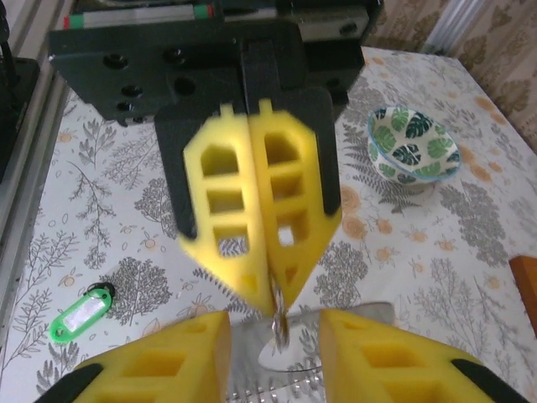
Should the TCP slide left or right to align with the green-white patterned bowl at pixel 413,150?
Right

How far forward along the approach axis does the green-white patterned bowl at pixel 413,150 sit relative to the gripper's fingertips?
About 36.5 centimeters

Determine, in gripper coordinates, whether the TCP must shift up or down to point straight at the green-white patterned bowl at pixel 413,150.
Down

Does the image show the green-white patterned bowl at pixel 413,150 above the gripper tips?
Yes

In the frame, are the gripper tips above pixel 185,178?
No

